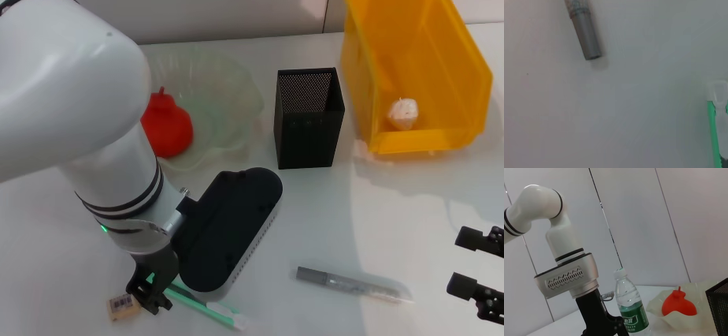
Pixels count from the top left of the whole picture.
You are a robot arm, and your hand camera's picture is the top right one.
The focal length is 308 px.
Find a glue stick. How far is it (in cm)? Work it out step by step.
Pixel: (579, 10)
Edges: (566, 8), (588, 1)
Span in pixels = √((588 - 566)² + (8 - 1)²) = 23 px
True span ≈ 1.5 cm
Distance from the camera = focal length · true span / span in pixels = 308 · 1.5 / 23 = 20.1 cm
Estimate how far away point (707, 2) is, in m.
0.207
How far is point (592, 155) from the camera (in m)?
0.211
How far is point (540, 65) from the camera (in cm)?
21.6
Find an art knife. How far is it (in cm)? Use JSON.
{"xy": [724, 146], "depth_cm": 19.5}
